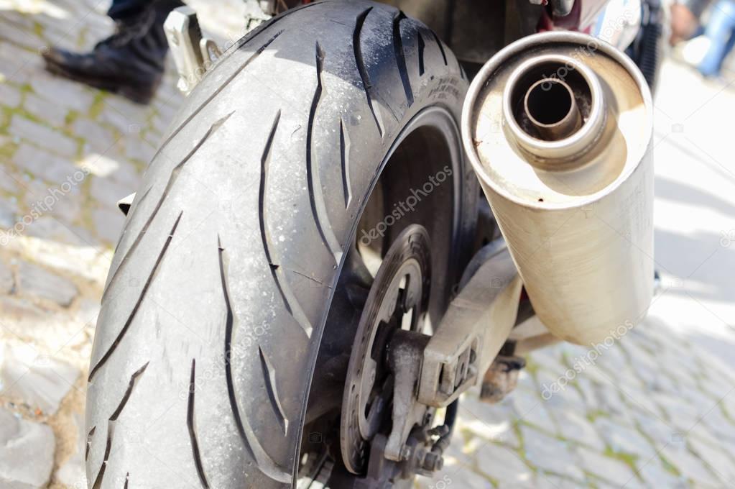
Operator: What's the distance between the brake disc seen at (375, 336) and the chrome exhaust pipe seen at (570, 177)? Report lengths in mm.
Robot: 242 mm
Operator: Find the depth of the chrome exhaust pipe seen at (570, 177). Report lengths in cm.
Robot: 65.2 cm
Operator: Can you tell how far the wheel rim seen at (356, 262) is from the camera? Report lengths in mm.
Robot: 855 mm
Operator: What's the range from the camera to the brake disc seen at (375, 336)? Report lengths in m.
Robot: 0.829 m
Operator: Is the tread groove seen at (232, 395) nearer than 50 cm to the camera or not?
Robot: Nope
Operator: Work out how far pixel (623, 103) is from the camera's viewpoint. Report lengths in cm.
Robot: 64.7 cm
